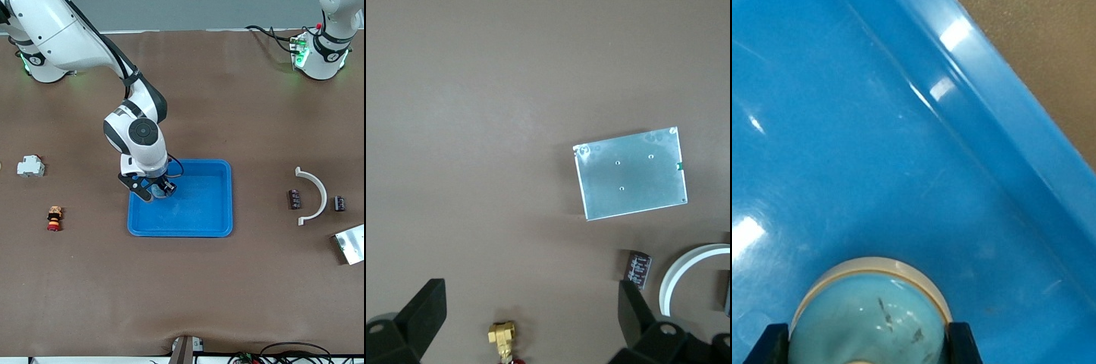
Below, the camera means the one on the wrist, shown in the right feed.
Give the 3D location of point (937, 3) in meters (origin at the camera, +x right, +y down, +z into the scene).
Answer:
(0.008, -0.057, 0.135)

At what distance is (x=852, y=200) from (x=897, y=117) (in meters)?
0.038

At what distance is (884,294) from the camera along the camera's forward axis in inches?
5.67

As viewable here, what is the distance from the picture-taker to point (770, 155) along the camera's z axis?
0.167 metres

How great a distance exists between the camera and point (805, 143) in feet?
0.547

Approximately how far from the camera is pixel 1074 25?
0.167 m

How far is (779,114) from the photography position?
0.543ft

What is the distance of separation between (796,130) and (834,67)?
0.029m

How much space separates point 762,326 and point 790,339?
3.3cm

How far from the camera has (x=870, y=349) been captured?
0.444ft

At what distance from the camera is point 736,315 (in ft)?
0.566

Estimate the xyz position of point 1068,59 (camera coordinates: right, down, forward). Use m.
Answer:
(0.060, -0.048, 0.168)

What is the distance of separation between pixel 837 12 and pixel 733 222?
9.3 cm

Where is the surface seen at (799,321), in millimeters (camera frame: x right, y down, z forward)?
(-40, 49, 146)

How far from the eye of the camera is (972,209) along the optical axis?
0.170 meters

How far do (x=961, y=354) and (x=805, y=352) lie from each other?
0.170 feet

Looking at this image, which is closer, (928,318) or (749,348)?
(928,318)

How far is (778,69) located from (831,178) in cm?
4.8

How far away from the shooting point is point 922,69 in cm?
15.4
